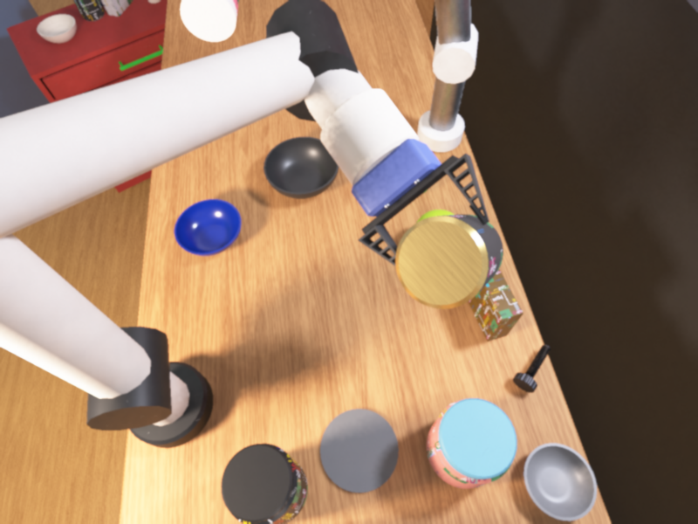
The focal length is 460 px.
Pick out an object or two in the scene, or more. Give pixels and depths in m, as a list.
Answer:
- box (496, 308): 0.570 m
- bowl (208, 227): 0.732 m
- coaster (359, 451): 0.560 m

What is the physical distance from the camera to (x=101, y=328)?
373 mm

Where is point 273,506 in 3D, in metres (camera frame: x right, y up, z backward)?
(-0.070, -0.228, -0.428)

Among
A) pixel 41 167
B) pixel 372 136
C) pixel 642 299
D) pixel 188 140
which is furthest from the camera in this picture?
pixel 642 299

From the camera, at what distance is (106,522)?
1132 millimetres

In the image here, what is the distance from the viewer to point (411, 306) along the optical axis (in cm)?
65.7

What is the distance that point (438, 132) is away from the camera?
0.779 metres

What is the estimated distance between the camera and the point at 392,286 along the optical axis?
67.4 centimetres

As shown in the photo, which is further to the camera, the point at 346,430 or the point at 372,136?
the point at 346,430

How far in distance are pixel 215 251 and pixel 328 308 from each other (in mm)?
186

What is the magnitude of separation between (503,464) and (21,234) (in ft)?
5.641

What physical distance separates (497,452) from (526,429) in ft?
0.401

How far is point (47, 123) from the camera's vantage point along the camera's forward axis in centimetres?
26.2

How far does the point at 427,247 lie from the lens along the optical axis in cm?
36.1

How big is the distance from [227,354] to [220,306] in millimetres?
75

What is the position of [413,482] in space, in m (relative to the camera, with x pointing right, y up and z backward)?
(0.076, -0.261, -0.545)

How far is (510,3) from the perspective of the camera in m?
1.175
